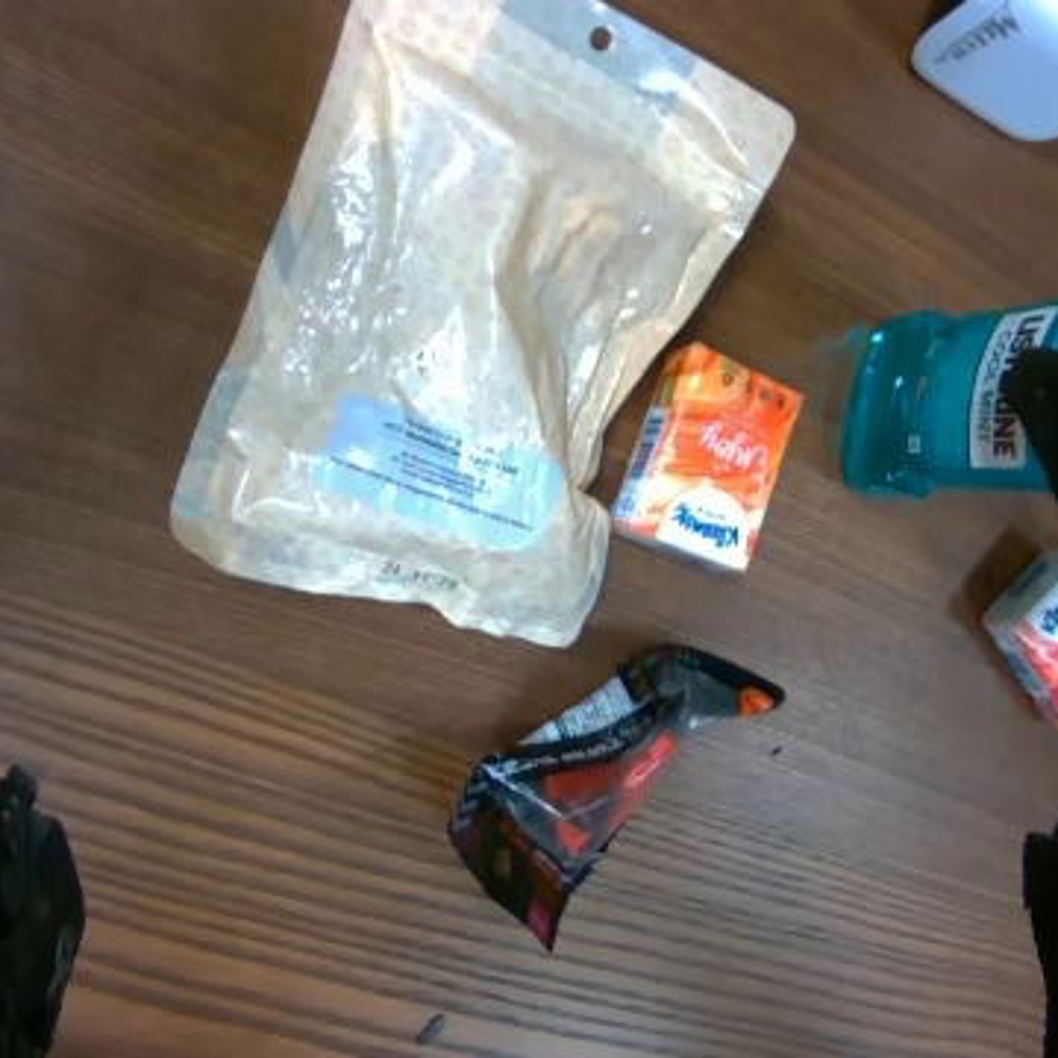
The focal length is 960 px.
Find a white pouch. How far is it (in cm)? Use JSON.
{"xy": [539, 163], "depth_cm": 31.9}
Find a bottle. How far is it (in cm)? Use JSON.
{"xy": [936, 430], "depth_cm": 35.7}
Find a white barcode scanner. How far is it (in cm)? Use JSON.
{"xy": [1041, 63], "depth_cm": 38.8}
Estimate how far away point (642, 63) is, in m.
0.34
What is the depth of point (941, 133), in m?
0.42
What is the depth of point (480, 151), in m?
0.31
